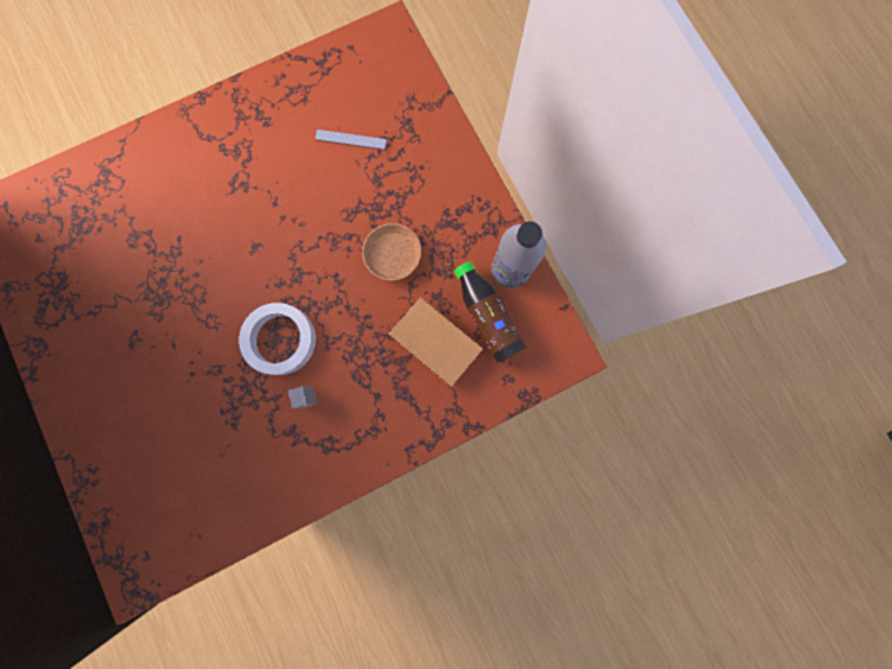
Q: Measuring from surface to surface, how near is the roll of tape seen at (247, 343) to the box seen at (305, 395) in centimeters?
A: ~3.1 cm.
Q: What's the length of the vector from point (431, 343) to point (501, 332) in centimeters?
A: ~10.4 cm.
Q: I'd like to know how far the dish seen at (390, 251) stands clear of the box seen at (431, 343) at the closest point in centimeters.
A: ~4.1 cm.
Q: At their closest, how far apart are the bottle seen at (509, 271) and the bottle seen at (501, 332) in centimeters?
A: ~1.5 cm.
